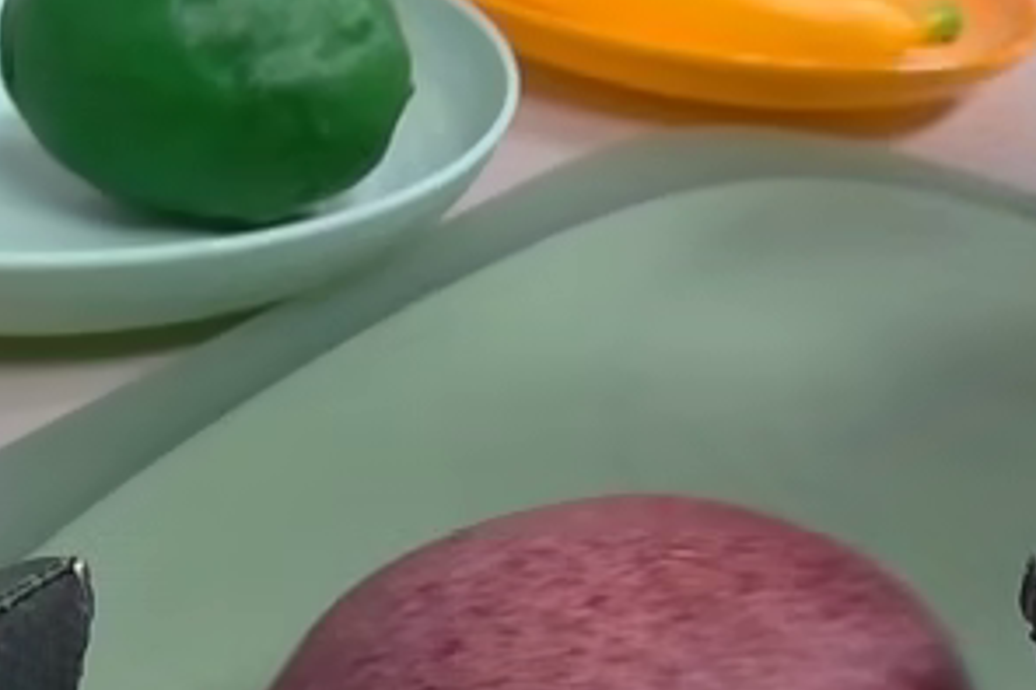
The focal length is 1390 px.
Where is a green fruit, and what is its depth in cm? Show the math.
Position in the image: (215, 64)
Opposite edges: (2, 50), (410, 84)
Span in the image = √((410 - 2)² + (84 - 50)²) = 409 px
True span ≈ 7.3 cm
Depth = focal length × true span / span in the image = 1390 × 7.3 / 409 = 24.8 cm
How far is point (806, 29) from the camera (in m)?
0.362
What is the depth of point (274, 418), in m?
0.216
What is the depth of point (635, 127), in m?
0.325
